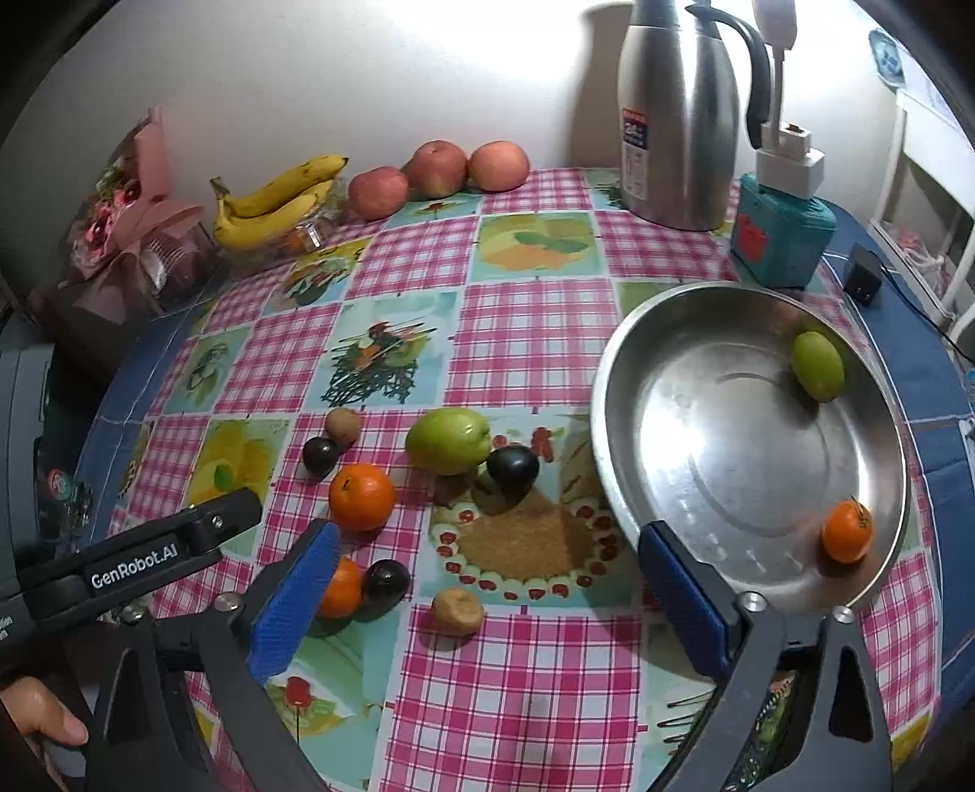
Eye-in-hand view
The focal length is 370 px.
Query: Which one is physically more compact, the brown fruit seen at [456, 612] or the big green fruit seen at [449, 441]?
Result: the brown fruit
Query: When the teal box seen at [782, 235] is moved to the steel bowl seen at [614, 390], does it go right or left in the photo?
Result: left
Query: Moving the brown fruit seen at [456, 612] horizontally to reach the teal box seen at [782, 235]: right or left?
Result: right
